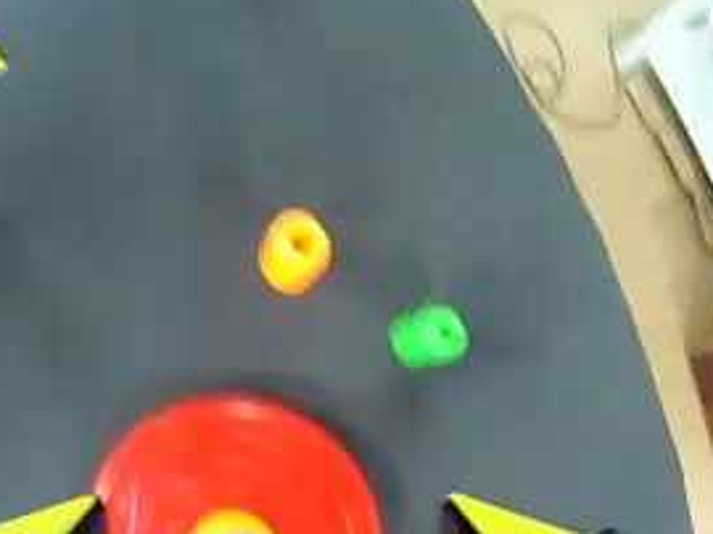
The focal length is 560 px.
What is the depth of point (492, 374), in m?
0.344
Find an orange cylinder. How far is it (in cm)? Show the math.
Location: (299, 244)
Edge pixels: (269, 227), (318, 276)
Apparent size = √((318 − 269)² + (276 − 227)²) = 69 px
Real size ≈ 3.7 cm
Depth = focal length × real size ÷ apparent size = 560 × 3.7 ÷ 69 = 30.0 cm
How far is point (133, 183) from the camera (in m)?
0.333
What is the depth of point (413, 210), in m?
0.353
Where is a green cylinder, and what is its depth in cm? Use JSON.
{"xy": [426, 337], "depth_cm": 30.5}
